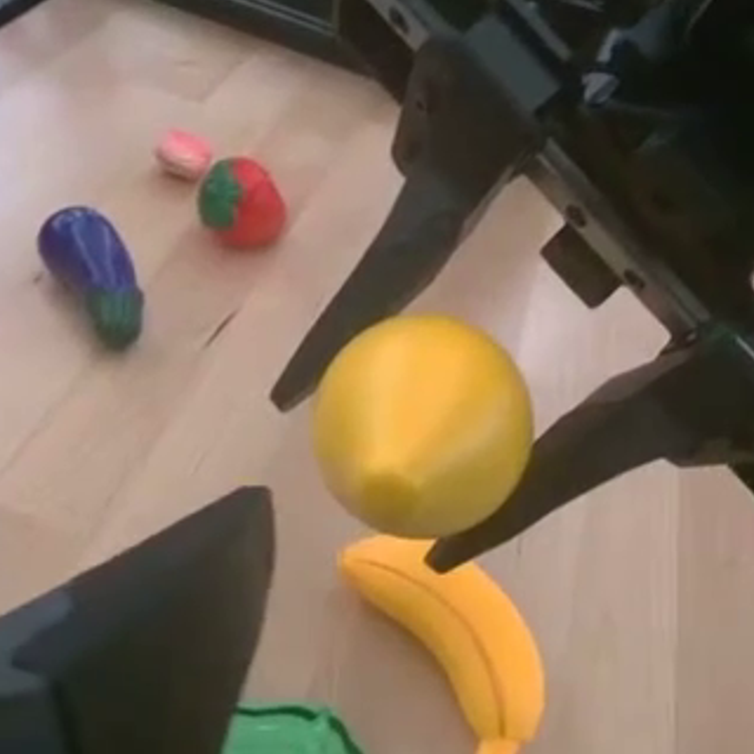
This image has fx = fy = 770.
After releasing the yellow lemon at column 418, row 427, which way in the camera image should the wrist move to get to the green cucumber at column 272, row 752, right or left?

Left

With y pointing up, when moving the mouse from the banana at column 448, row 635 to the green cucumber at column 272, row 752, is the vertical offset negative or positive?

Negative

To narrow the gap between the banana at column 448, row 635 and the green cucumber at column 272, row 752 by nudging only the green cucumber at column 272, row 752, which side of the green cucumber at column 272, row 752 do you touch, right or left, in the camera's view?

Left

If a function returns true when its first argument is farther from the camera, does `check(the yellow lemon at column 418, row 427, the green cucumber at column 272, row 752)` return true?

No

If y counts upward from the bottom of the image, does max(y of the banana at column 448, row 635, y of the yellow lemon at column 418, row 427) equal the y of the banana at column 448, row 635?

No

